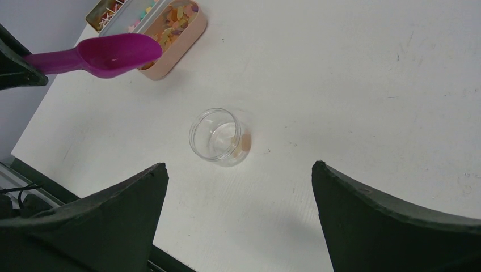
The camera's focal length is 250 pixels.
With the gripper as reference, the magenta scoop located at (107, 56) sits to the left.
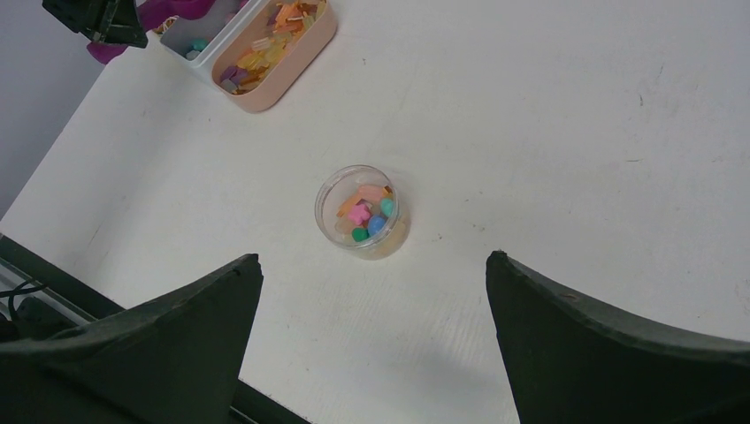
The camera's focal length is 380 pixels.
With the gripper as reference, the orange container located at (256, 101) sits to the left.
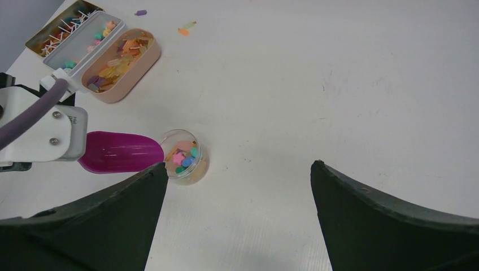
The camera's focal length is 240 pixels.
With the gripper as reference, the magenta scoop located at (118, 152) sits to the left.
